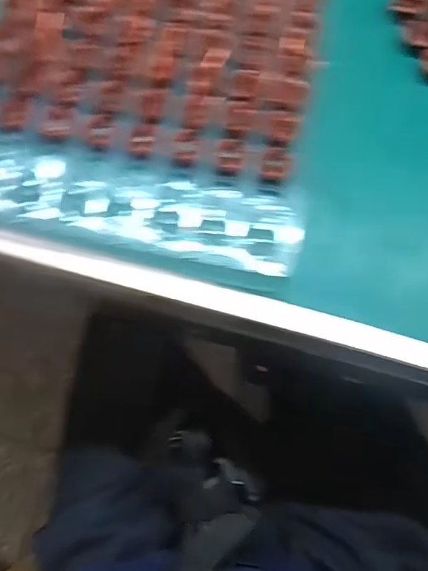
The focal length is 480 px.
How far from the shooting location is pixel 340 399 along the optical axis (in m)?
0.564

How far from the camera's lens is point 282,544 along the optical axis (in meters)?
0.415

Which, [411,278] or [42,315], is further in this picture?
[42,315]

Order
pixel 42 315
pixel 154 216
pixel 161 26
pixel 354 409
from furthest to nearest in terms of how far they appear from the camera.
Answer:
1. pixel 42 315
2. pixel 354 409
3. pixel 161 26
4. pixel 154 216

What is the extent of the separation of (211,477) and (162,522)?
72 millimetres

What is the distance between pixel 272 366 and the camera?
1.956 feet

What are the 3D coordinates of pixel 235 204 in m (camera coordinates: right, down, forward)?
(0.016, -0.059, 0.358)

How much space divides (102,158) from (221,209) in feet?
0.325

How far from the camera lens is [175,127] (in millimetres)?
372

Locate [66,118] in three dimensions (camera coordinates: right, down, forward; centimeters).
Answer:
(-11.5, -12.9, 37.2)

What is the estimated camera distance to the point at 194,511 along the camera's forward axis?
1.262ft

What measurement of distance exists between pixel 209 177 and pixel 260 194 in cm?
4.0

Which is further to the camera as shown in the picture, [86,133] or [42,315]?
[42,315]

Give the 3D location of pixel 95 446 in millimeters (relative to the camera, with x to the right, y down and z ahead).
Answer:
(-125, 170, 500)

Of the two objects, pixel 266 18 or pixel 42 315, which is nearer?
pixel 266 18

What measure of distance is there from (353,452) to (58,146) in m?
0.444

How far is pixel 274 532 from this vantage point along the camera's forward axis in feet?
1.380

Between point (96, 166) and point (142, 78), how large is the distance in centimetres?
8.1

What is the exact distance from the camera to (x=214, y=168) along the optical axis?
1.189 feet

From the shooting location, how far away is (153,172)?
0.360 metres

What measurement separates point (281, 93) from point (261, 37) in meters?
0.055

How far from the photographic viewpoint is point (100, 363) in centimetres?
54.5

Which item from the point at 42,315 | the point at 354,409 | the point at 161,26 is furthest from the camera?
the point at 42,315
